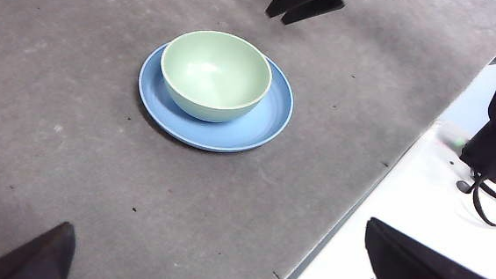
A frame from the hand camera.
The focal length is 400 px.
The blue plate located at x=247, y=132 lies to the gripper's right.
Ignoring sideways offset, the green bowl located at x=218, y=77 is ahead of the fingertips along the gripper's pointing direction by 17 inches.
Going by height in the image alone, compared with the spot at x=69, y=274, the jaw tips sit higher.
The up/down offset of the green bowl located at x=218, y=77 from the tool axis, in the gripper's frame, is 2 inches down.
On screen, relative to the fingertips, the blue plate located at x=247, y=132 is higher.
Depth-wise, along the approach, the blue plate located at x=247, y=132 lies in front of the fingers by 14 inches.
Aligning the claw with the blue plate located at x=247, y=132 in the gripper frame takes 1 inch right and 4 inches down.
